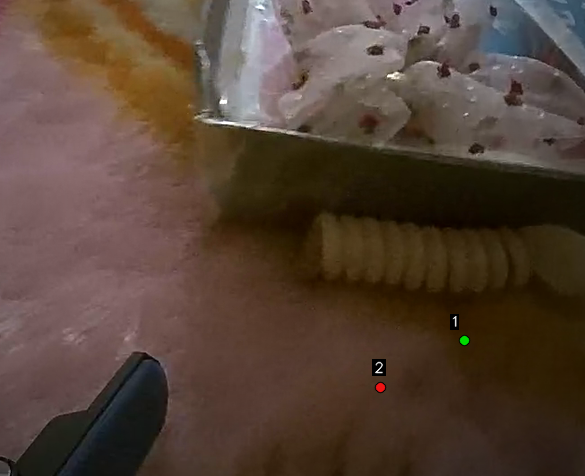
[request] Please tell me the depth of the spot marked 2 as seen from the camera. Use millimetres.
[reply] Roughly 131 millimeters from the viewpoint.
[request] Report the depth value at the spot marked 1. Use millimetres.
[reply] It's 139 millimeters away.
